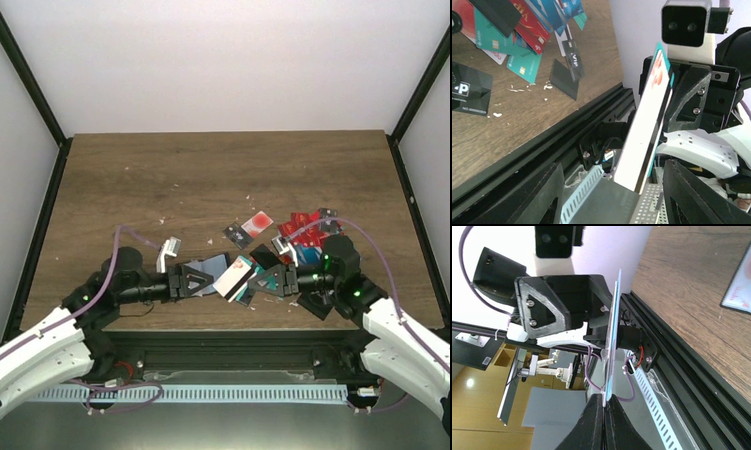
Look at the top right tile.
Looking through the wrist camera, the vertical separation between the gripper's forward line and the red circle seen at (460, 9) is 6.4 centimetres up.
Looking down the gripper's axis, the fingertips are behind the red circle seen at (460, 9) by 18.7 centimetres.
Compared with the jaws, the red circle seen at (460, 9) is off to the left.
